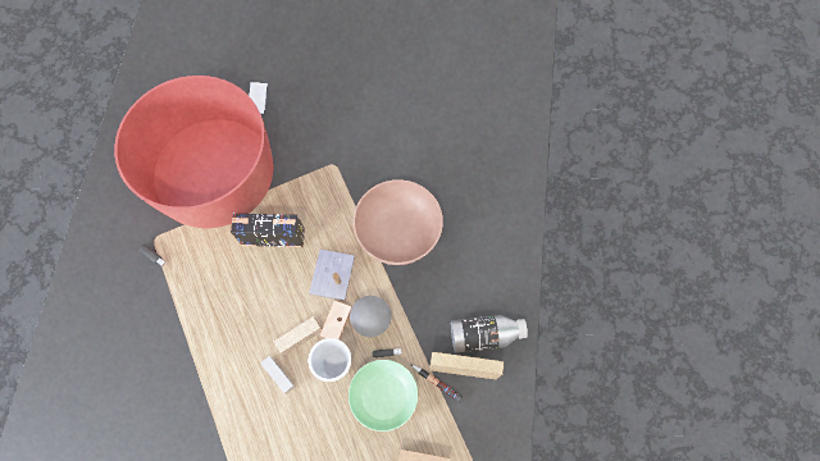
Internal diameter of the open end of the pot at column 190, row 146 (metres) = 0.233
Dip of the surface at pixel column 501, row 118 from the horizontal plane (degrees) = 0
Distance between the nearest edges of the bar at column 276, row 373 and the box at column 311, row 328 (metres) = 0.017
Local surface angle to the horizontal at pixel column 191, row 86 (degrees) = 86
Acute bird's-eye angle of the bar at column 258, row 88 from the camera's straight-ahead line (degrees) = 2
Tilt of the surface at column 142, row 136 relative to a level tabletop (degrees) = 84
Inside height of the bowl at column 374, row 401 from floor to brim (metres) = 0.029
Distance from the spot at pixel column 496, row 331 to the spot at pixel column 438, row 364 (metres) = 0.113
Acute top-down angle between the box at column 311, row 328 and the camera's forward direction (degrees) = 58
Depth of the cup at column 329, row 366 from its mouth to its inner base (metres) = 0.068
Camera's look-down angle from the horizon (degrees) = 71
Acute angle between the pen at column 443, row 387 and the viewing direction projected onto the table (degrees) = 55
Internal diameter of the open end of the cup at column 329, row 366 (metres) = 0.057
